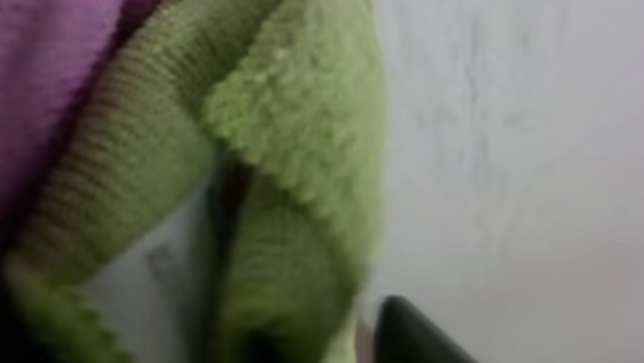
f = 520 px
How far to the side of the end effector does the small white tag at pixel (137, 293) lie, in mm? left 14
